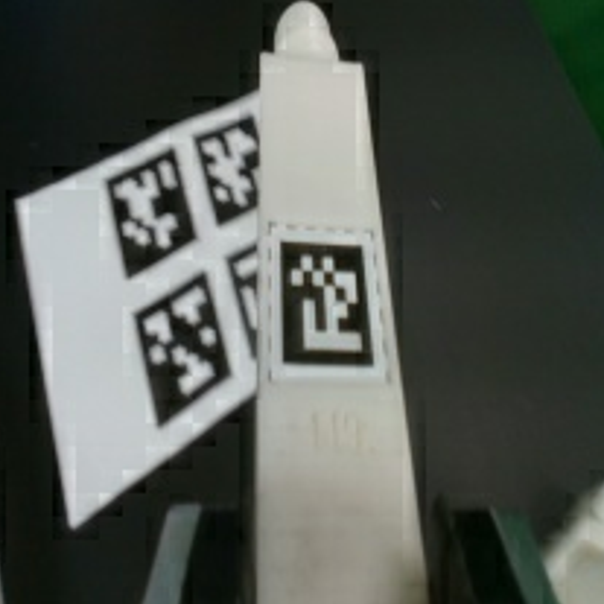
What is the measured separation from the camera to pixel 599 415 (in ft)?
1.099

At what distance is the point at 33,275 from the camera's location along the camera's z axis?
29.1cm

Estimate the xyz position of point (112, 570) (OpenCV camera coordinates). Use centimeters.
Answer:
(-10.3, 8.2, 25.5)

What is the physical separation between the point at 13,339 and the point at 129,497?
89mm

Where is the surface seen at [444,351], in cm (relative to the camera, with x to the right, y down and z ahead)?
(10.2, 2.0, 32.7)

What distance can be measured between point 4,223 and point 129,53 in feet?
0.359

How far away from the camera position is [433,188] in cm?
36.5

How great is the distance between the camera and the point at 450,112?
1.282 ft

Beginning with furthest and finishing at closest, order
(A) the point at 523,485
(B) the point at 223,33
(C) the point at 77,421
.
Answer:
(B) the point at 223,33 > (A) the point at 523,485 > (C) the point at 77,421

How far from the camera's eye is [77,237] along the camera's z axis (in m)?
0.302

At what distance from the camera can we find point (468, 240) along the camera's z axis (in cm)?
35.7

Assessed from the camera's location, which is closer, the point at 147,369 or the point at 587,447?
the point at 147,369

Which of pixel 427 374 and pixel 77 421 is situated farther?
pixel 427 374

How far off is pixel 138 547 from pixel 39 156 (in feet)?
0.542

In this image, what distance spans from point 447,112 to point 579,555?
21.5cm

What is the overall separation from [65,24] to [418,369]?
0.294m

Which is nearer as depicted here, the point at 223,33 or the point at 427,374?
the point at 427,374

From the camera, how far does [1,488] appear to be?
25.7 centimetres

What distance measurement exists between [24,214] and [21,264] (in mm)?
21

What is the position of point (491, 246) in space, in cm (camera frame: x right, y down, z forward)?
(14.9, -2.5, 36.0)

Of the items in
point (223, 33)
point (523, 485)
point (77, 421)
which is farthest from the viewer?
point (223, 33)

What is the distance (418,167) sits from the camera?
368 mm

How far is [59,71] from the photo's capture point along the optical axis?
33.4 cm
